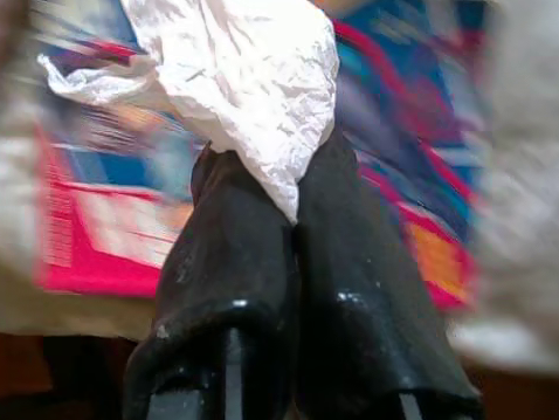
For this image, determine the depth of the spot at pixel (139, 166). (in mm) About 214 mm.
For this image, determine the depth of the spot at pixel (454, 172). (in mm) About 210 mm.
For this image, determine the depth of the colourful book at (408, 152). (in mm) About 208 mm.
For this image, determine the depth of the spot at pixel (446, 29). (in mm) About 204 mm.
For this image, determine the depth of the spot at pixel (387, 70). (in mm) About 203 mm.
